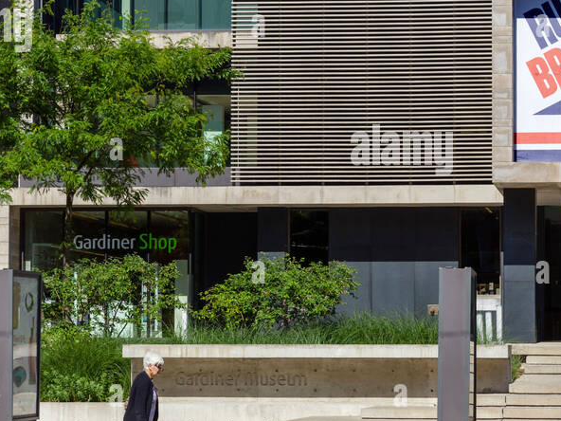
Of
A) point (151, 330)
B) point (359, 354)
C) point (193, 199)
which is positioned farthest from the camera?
point (193, 199)

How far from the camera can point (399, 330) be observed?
24.7 meters

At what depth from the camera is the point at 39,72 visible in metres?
28.3

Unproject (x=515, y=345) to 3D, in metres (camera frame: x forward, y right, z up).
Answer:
(24.74, 4.36, -2.51)

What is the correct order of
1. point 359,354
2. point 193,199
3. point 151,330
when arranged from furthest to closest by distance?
1. point 193,199
2. point 151,330
3. point 359,354

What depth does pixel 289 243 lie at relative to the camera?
111 ft

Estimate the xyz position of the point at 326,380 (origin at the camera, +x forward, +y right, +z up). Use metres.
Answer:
(24.17, 0.82, -3.04)

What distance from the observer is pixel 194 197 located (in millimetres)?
34962

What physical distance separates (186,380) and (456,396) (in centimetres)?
785

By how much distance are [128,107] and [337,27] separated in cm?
765

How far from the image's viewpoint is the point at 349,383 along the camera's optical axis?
2407 cm

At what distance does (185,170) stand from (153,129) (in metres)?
5.14

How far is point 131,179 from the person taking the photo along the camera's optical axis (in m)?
29.5

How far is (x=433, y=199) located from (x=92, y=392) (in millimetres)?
11363

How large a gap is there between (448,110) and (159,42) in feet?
26.4

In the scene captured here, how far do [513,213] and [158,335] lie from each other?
7351 mm

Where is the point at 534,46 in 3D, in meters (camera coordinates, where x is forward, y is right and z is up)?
(25.61, 4.89, 3.15)

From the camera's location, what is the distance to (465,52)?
1298 inches

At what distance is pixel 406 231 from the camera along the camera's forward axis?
33.6 metres

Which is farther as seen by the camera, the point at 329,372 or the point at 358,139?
the point at 358,139

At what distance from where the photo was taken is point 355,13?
33.5 meters

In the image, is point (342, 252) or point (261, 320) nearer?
point (261, 320)

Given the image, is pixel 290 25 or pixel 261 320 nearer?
pixel 261 320
